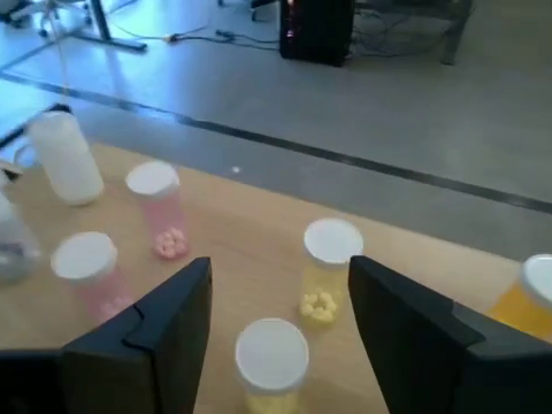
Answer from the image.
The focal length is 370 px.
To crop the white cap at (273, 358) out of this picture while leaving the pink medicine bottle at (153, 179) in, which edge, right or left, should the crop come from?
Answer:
right
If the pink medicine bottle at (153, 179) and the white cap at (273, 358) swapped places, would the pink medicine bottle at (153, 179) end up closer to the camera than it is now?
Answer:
yes
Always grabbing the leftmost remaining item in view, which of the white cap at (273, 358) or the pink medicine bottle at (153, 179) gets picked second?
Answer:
the white cap
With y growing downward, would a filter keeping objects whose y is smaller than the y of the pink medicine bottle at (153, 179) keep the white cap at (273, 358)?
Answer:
no
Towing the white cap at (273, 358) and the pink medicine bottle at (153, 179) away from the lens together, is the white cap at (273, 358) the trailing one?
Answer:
yes
